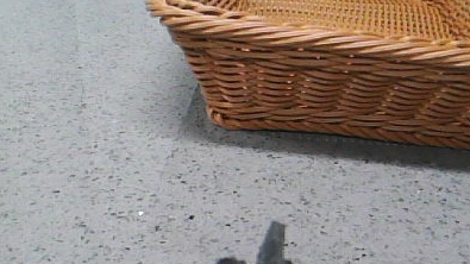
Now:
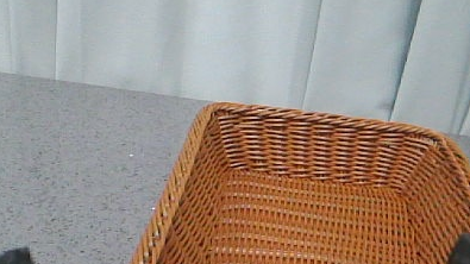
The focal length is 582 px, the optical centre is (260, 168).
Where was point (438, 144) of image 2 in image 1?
out of view
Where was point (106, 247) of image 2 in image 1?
[131, 34]
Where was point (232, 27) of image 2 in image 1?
out of view
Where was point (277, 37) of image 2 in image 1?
out of view
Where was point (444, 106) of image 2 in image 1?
out of view
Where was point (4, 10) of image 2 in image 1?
out of view
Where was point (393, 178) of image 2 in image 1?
out of view
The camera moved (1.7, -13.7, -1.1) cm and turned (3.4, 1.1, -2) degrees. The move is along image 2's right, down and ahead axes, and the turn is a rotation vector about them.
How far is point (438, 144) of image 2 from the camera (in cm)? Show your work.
Match in image 1: out of view, so can't triangulate
Depth by eye ≈ 54.5 cm
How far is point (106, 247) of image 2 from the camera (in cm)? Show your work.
Match in image 1: (131, 34)
Lens distortion: small
With the camera's turn undone = (131, 34) rotated by (-3.4, -1.1, 2) degrees = (125, 65)
Shift in y = 65 - 247 = -182 px
Pixels from centre = 65 - 168 = -103 px
Depth = (focal length · move down - pixels from centre · move ahead) / shift = (582 · (-13.7) - (-103) · (-1.1)) / (-182) = (-7973.4 - 113.3) / (-182) = -8086.7 / (-182) = 44.4 cm
